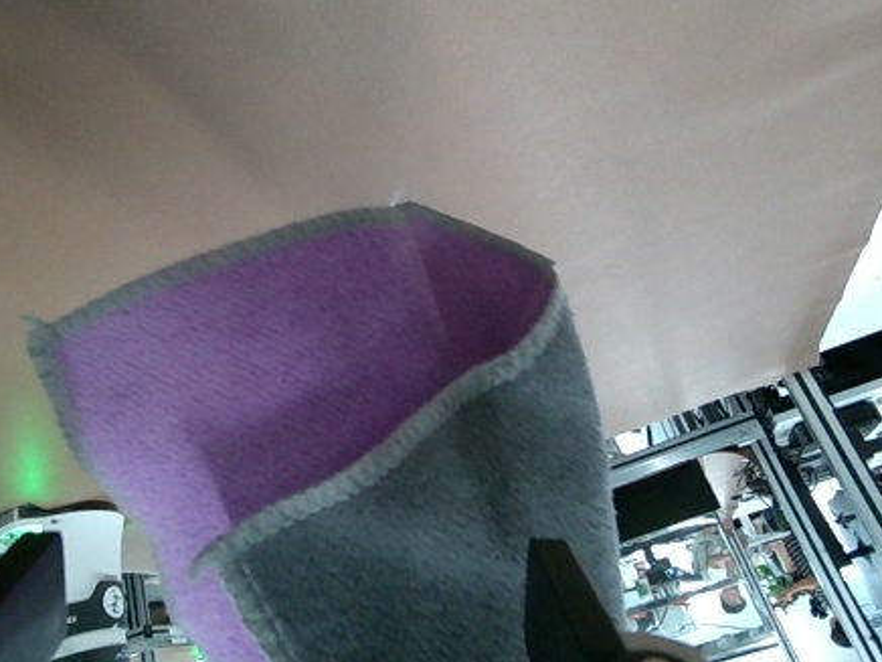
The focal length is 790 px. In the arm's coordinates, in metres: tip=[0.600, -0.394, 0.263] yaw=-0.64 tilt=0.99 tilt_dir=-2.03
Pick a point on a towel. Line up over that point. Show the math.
Towel: at (359, 478)
Where the gripper would land: (291, 557)
Error right in the image: about 0.019 m
Error up in the image: about 0.001 m
Image right, in the arm's axes = (cos(yaw), sin(yaw)) = (cos(-0.64), sin(-0.64)) = (0.802, -0.597)
Image up, in the arm's axes = (-sin(yaw), cos(yaw)) = (0.597, 0.802)
Move = error right * image right + error up * image up = 0.019 * (0.802, -0.597) + 0.001 * (0.597, 0.802) = (0.016, -0.011) m
Goal = tip + move = (0.600, -0.394) + (0.016, -0.011) = (0.616, -0.405) m
Distance to move = sqrt(0.016^2 + (-0.011)^2) = 0.019 m
Lined up before moving (within 0.02 m)? 0.019 < 0.02, so yes
